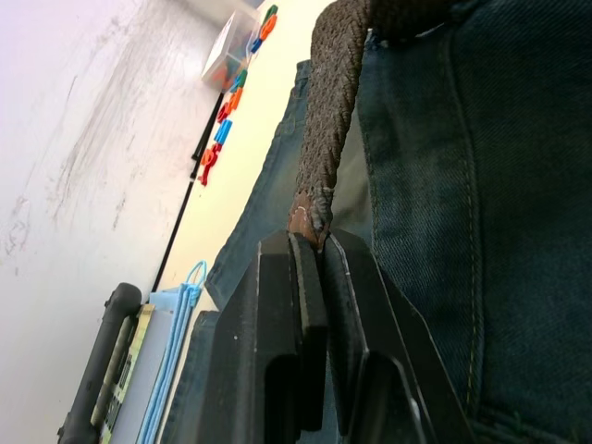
| distant one of point column 85, row 423, point column 389, row 324 | point column 85, row 423 |
| depth of point column 218, row 279 | 0.380 m |
| camera depth of point column 178, row 215 | 0.666 m |
